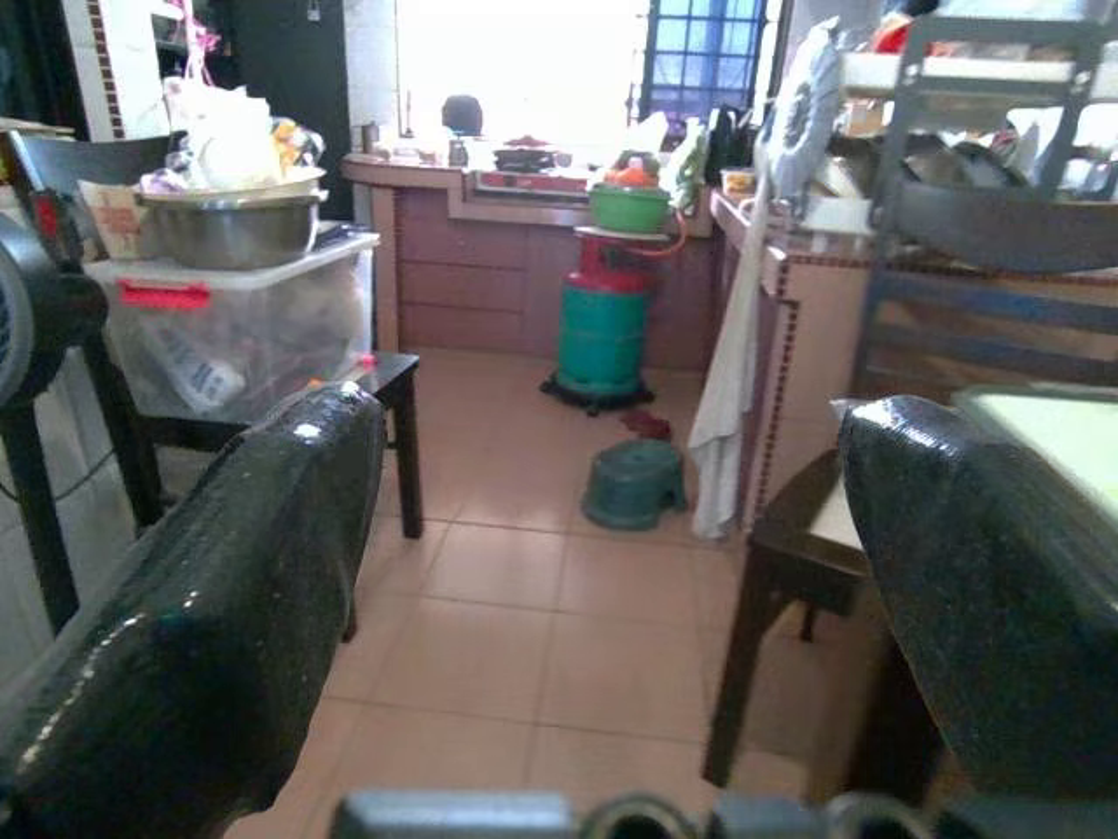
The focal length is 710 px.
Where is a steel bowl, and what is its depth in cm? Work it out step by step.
Location: (227, 235)
Opposite edges: (160, 234), (315, 230)
Size in the image = √((315 - 160)² + (234 - 230)²) = 155 px
True size ≈ 22.4 cm
Depth = focal length × true size / size in the image = 710 × 22.4 / 155 = 102.6 cm
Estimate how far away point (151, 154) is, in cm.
124.6
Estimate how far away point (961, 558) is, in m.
0.073
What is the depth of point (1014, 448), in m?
0.076
